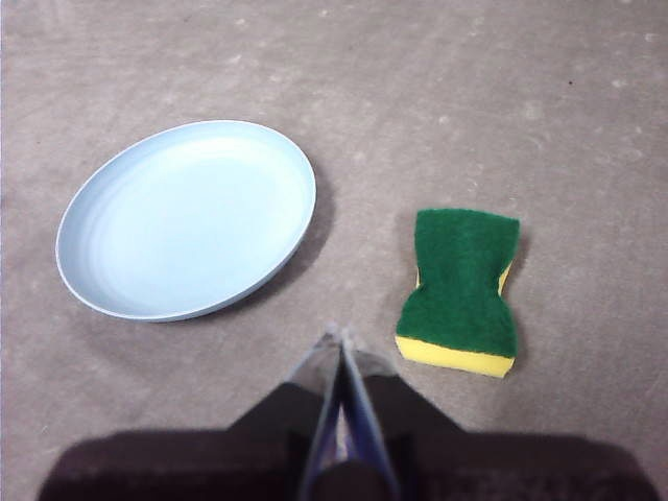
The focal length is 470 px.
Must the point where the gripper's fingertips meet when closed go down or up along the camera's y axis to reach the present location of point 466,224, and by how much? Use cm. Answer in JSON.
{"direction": "up", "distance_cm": 4.2}

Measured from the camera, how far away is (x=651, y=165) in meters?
0.363

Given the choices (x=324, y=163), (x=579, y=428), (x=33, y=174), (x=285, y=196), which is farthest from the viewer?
(x=33, y=174)

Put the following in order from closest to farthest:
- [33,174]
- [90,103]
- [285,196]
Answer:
1. [285,196]
2. [33,174]
3. [90,103]

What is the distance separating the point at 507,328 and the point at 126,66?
51.3 centimetres

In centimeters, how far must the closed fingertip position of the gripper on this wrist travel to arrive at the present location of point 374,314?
18.6

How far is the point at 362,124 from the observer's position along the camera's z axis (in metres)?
0.437

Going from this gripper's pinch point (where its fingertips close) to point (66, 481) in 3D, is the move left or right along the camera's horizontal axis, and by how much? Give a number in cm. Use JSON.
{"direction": "left", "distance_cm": 3.1}

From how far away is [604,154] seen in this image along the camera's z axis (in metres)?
0.376

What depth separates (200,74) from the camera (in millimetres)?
519

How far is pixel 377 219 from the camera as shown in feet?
1.205

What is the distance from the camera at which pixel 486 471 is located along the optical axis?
54mm

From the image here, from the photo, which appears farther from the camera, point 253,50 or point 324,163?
point 253,50

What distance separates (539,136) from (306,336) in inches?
10.16

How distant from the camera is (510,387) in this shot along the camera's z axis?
0.278 meters

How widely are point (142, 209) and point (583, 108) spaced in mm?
388

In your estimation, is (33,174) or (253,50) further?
(253,50)

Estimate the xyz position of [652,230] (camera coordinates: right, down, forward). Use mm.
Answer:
(216, -13, 329)

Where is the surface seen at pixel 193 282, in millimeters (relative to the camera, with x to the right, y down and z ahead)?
(-109, 24, 345)

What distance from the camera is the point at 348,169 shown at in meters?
0.404

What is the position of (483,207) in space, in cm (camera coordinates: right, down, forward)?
(10.8, -3.2, 36.0)

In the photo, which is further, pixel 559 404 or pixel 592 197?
pixel 592 197

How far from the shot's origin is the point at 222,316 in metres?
0.331

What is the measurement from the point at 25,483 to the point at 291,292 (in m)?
0.196

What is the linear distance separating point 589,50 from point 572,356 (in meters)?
0.327

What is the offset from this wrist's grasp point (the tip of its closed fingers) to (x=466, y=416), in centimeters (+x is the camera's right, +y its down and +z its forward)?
(7.1, 7.1, 13.7)

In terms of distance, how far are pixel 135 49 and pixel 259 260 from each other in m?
0.384
